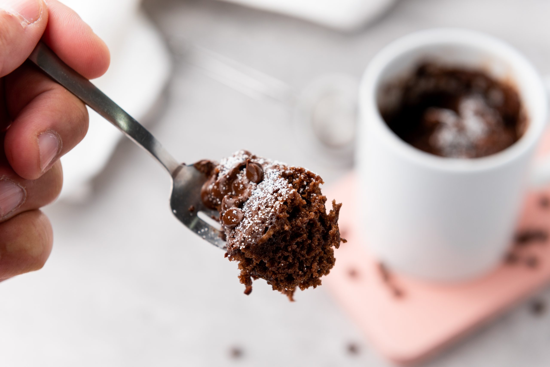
<question>I want to know how far the metal fork at 141,137 is from the camera. Report lengths in cm.</question>
<answer>22.4 cm</answer>
<question>How much distance lies between the metal fork at 141,137 and the fork handle at 101,104, point to point (cm)?</question>
<answer>1.4 cm</answer>
